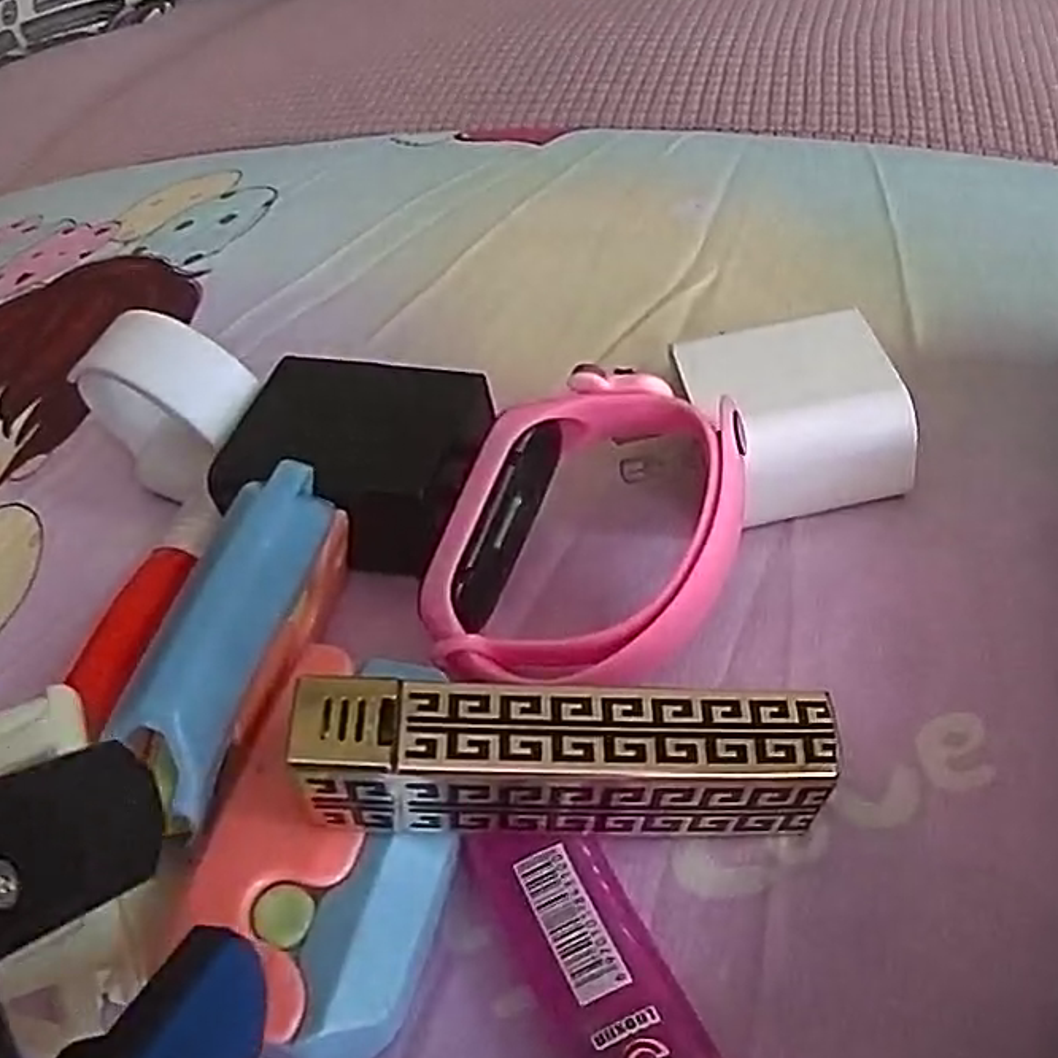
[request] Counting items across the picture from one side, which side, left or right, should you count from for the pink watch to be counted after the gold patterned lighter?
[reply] left
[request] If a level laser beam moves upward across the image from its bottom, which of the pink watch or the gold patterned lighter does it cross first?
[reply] the gold patterned lighter
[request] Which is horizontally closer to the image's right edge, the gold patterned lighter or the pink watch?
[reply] the pink watch
